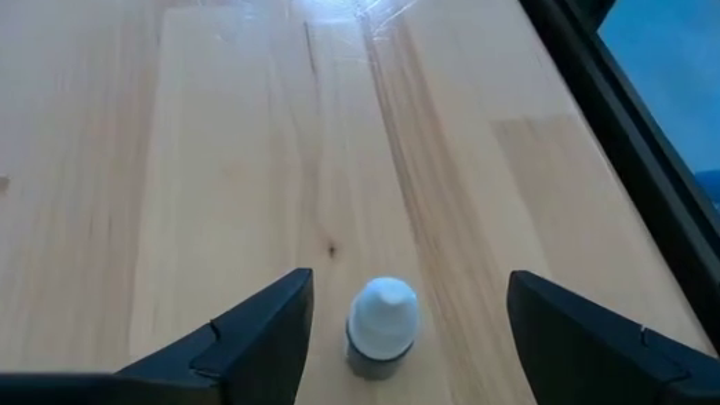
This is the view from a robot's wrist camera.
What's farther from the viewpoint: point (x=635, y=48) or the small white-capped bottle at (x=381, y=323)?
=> point (x=635, y=48)
